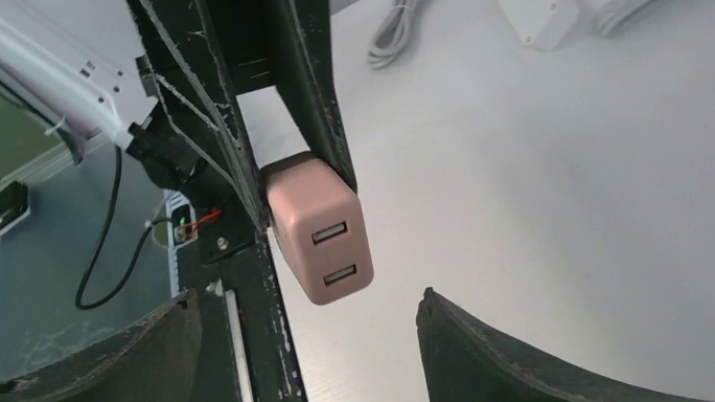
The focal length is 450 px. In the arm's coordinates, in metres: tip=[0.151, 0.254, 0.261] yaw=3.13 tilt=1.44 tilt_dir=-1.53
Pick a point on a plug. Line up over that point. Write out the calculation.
Plug: at (319, 232)
Going straight down, the gripper lands at: (317, 306)
Gap right in the image: about 0.010 m
Gap up in the image: about 0.016 m
Image right, in the arm's axes = (cos(yaw), sin(yaw)) = (cos(3.13), sin(3.13)) = (-1.000, 0.012)
Image up, in the arm's axes = (-sin(yaw), cos(yaw)) = (-0.012, -1.000)
Move = gap right * image right + gap up * image up = 0.010 * (-1.000, 0.012) + 0.016 * (-0.012, -1.000) = (-0.010, -0.016) m
New position = tip + move = (0.151, 0.254) + (-0.010, -0.016) = (0.141, 0.238) m
Length of the move = sqrt((-0.010)^2 + (-0.016)^2) = 0.019 m
Lined up already (within 0.02 m)? 0.019 < 0.02, so yes
